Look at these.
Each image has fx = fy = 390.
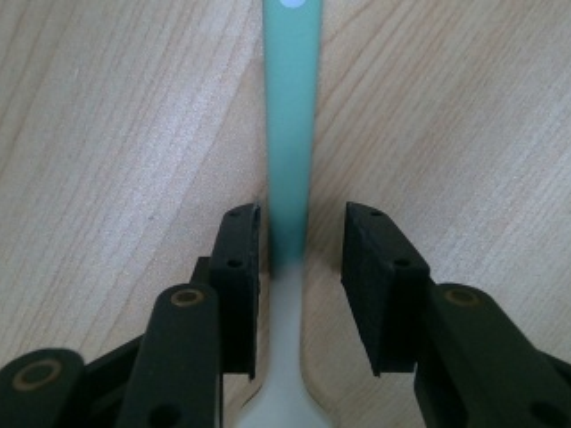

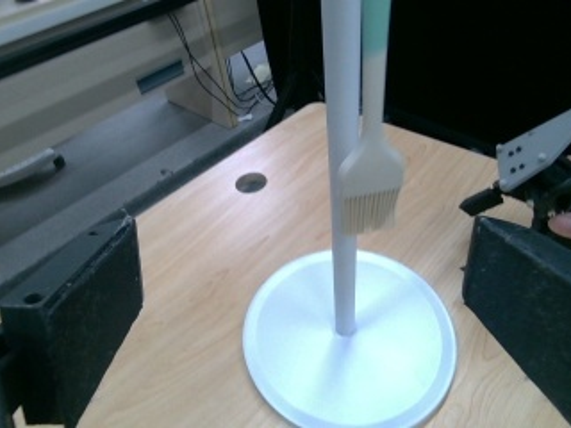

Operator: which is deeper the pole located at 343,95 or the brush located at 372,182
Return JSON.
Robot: {"answer": "brush"}
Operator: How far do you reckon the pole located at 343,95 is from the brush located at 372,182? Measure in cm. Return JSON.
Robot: {"answer_cm": 5.9}
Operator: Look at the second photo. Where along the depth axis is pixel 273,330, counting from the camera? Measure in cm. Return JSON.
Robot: {"answer_cm": 40.3}
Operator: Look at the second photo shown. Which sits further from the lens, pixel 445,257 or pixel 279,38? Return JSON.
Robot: {"answer": "pixel 279,38"}
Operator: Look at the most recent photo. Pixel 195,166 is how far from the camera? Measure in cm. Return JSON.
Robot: {"answer_cm": 170.4}
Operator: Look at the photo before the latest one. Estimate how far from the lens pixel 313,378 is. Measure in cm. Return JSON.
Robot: {"answer_cm": 12.3}
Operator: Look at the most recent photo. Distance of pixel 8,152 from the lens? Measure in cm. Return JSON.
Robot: {"answer_cm": 123.1}
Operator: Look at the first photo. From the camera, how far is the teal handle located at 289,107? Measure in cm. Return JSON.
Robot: {"answer_cm": 10.1}
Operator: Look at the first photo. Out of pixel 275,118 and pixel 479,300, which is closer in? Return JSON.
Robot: {"answer": "pixel 479,300"}
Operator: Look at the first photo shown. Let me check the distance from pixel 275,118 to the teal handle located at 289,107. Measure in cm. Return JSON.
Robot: {"answer_cm": 0.5}
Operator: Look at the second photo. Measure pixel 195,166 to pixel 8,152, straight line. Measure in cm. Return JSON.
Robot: {"answer_cm": 70.6}
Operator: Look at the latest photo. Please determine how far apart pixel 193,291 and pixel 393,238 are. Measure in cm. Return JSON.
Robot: {"answer_cm": 25.4}
